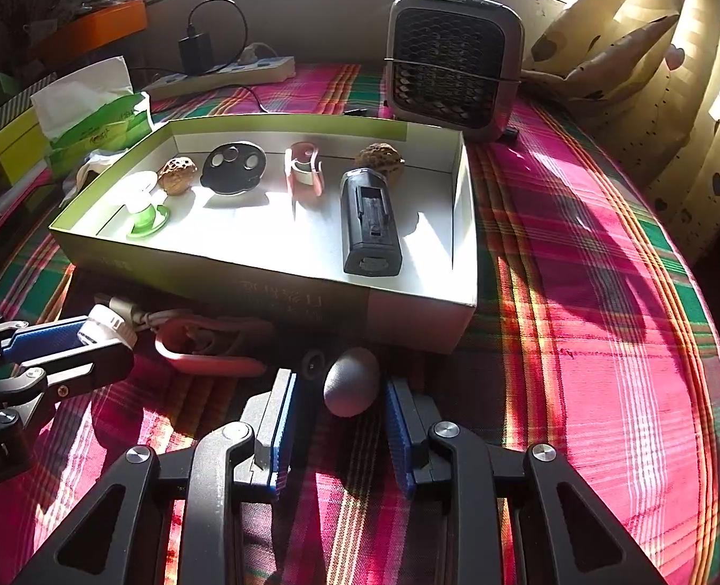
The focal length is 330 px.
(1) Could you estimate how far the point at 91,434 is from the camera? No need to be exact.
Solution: 4 in.
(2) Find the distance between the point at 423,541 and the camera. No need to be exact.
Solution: 4 in.
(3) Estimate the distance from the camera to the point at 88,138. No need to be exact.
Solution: 9 in.
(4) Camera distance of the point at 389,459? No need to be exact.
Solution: 4 in.
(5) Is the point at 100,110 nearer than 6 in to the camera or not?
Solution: No.
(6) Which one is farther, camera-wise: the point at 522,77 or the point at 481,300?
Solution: The point at 522,77.
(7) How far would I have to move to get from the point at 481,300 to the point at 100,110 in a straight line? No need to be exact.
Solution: 16 in.
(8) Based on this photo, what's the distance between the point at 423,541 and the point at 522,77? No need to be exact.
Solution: 22 in.
